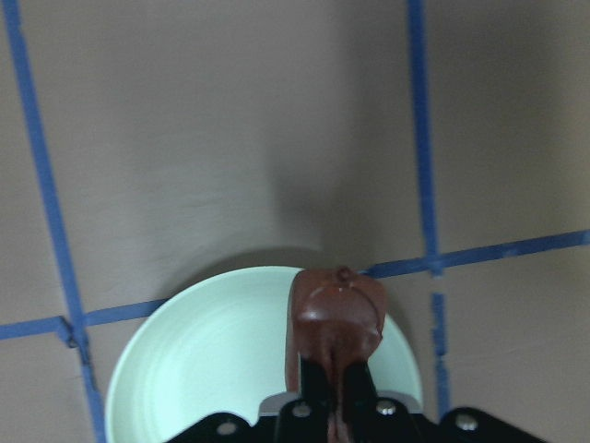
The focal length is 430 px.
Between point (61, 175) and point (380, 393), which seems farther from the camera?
point (61, 175)

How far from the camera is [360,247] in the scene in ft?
0.94

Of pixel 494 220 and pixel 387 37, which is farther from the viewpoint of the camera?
pixel 494 220

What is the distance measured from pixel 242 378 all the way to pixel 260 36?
0.725 ft

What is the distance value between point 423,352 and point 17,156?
0.973 ft

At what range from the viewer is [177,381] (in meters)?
0.29

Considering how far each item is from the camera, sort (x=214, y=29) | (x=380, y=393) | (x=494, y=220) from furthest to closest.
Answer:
(x=494, y=220) > (x=214, y=29) > (x=380, y=393)

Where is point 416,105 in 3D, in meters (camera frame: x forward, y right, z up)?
(0.272, 0.075, 0.075)

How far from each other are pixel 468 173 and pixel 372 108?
0.08m

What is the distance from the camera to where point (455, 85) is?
270 millimetres

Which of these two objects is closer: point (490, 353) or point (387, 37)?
point (387, 37)

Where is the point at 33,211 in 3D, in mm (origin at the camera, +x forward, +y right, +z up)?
(274, -169, 7)

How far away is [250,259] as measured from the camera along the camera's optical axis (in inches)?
11.13

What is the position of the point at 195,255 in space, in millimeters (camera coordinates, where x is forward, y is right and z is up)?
(281, -67, -21)

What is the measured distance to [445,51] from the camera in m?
0.27

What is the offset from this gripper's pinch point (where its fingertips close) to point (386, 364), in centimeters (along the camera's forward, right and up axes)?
(12.0, 4.6, -3.5)

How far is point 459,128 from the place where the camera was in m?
0.28

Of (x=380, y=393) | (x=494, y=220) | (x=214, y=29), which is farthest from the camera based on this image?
(x=494, y=220)

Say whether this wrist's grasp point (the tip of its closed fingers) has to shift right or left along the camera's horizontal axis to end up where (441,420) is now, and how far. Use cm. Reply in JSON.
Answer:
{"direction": "right", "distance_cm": 2.4}

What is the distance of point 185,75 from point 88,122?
0.07m

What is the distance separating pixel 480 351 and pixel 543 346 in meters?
0.04

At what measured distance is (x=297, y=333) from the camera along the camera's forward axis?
0.15 metres

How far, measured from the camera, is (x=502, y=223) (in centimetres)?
28.5

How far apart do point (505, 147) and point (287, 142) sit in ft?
0.47

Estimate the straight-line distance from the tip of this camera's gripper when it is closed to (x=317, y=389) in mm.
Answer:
34

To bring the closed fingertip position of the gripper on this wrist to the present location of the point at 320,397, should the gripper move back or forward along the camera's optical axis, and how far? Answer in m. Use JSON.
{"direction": "back", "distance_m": 0.036}

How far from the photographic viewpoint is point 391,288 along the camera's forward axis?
0.29 m
